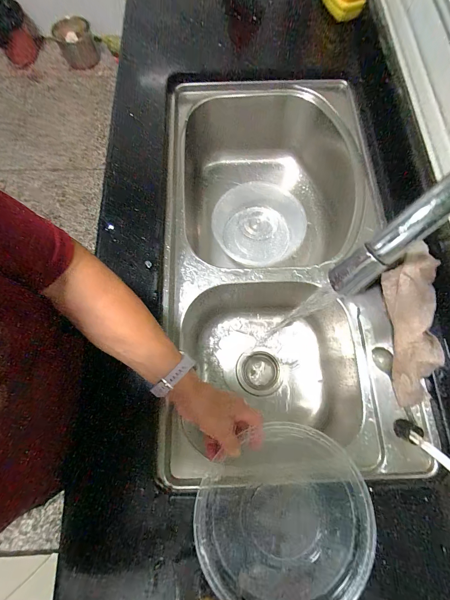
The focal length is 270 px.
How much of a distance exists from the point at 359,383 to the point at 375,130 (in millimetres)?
621

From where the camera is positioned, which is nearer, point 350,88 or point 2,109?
point 350,88

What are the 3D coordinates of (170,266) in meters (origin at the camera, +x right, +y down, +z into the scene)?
(-0.103, -0.063, 0.514)

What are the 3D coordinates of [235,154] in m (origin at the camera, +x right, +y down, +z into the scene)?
(0.030, -0.407, 0.765)

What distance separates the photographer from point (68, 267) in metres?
0.301

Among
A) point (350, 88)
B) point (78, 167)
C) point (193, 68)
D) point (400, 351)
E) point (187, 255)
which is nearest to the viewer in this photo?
point (400, 351)

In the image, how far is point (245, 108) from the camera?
0.701m

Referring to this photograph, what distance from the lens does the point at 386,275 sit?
17.37 inches

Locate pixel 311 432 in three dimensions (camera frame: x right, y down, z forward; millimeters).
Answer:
(125, 192, 387)

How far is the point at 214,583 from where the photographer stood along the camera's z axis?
13.33 inches

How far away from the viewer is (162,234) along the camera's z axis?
0.525 metres

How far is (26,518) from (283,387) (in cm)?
114.1

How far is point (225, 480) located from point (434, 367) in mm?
355

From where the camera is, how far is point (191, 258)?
52.7 centimetres

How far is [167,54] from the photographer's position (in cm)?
71.8

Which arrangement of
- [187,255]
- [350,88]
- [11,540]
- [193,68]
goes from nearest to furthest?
1. [187,255]
2. [350,88]
3. [193,68]
4. [11,540]

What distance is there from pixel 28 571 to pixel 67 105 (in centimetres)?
203.9

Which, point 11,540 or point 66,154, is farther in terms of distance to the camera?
point 66,154

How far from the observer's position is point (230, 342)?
0.640m

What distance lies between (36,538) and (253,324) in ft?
3.827

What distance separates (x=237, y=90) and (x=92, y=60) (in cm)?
145.4

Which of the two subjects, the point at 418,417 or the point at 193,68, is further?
the point at 193,68

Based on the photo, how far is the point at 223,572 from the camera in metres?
0.343
